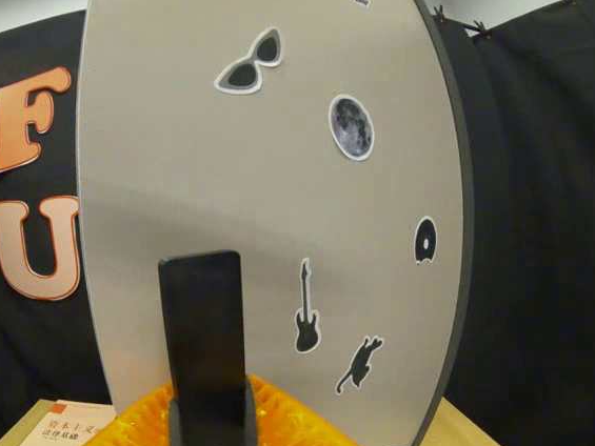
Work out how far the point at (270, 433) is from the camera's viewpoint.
About 10.0 centimetres.

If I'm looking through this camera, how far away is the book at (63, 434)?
About 39.8 centimetres.

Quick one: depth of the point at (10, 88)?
About 60.6 centimetres.

